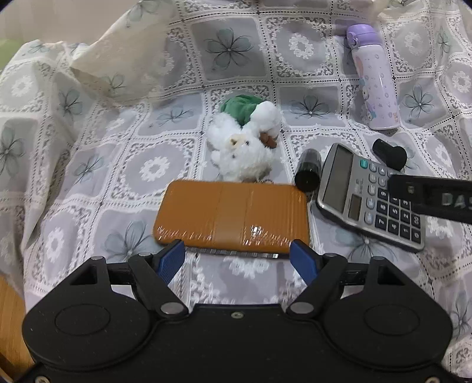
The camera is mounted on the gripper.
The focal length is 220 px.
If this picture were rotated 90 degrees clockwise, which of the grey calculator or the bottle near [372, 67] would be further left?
the grey calculator

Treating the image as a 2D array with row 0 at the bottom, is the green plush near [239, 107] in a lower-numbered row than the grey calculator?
no

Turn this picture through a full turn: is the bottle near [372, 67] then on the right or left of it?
right

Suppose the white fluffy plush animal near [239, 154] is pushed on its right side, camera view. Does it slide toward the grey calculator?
no

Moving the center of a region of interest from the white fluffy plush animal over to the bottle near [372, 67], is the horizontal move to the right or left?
right

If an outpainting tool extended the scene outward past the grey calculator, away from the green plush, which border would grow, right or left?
right

